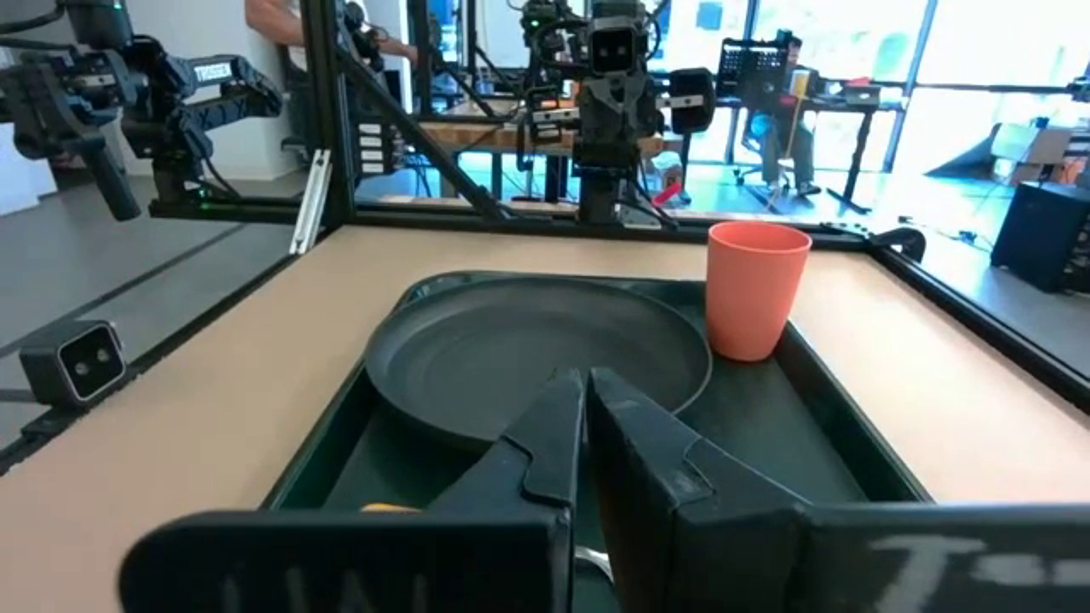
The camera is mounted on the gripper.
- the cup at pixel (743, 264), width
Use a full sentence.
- Edge to edge, the cup at pixel (743, 264) spans 6.7 centimeters.
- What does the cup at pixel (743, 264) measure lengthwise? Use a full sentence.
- The overall length of the cup at pixel (743, 264) works out to 11.9 centimeters.
